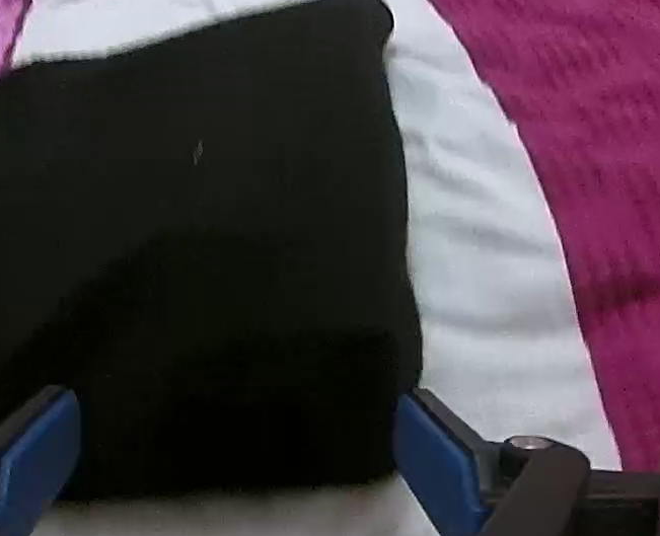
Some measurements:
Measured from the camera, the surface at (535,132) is 28.6 centimetres away.
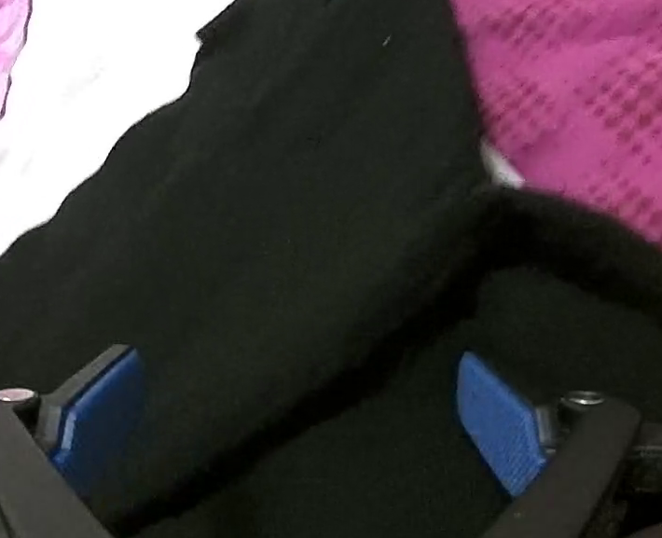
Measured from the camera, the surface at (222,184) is 26.1 centimetres away.
